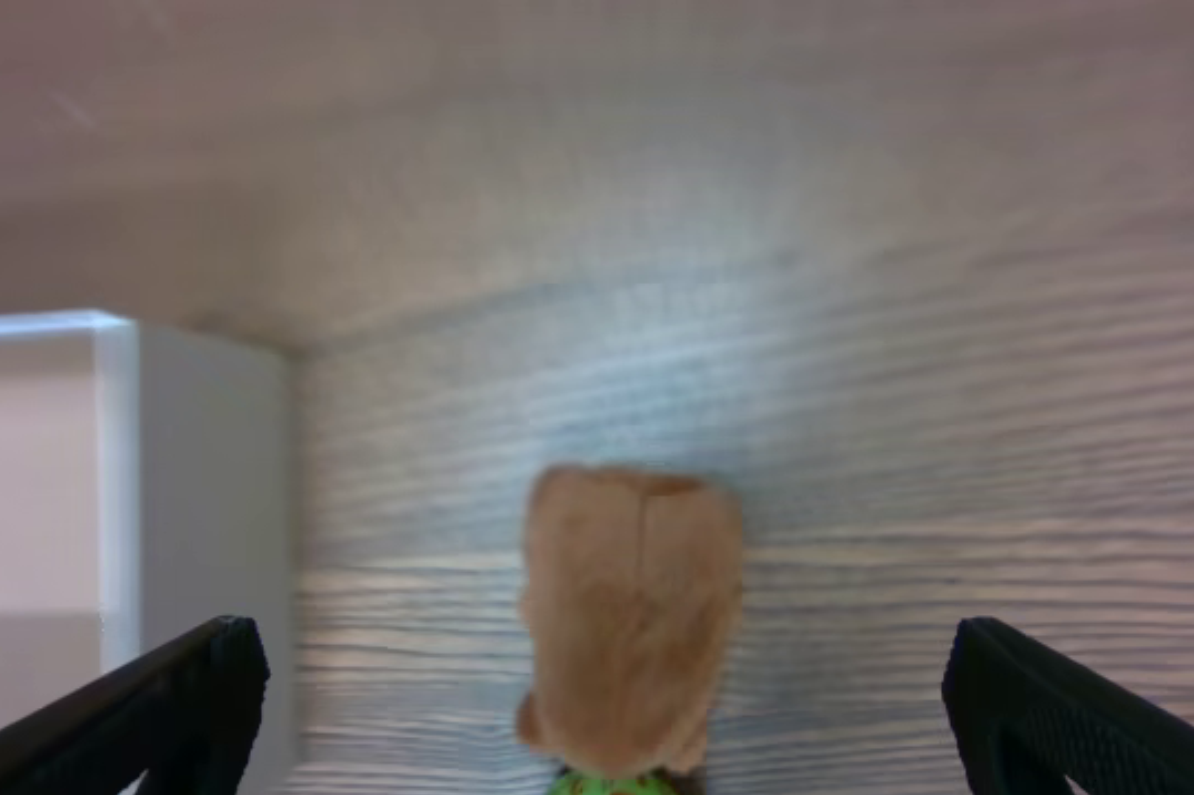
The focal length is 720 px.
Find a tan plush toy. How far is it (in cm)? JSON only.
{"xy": [632, 543], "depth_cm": 23.1}
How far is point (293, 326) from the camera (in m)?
0.333
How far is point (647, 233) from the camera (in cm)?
31.7
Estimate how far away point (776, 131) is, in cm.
31.5
